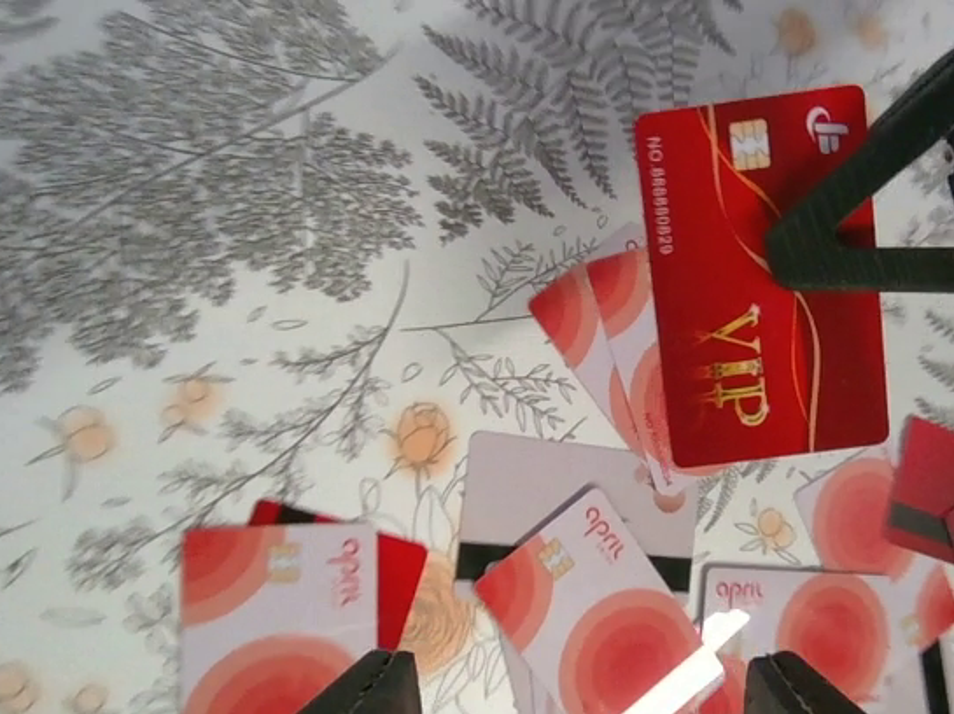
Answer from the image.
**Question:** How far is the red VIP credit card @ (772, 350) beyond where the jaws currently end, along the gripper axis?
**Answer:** Approx. 101 mm

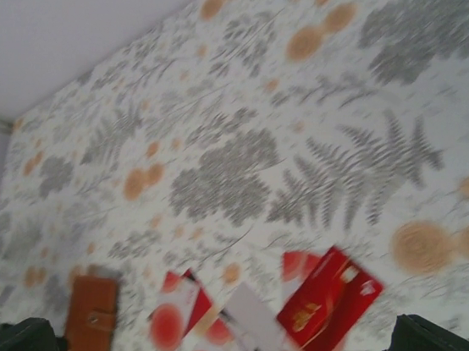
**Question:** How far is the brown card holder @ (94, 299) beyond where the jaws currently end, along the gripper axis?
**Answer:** Approx. 300 mm

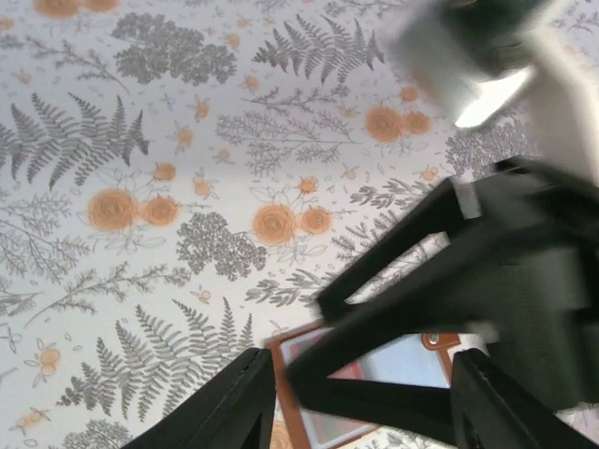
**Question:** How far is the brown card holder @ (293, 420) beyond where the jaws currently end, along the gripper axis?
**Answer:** Approx. 168 mm

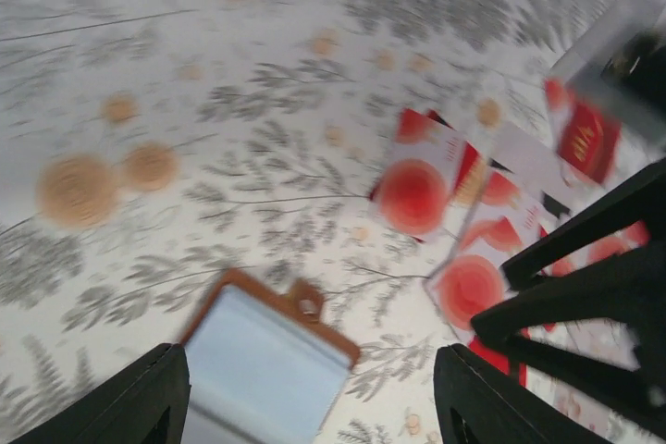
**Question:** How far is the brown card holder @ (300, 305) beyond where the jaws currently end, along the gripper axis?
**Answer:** Approx. 137 mm

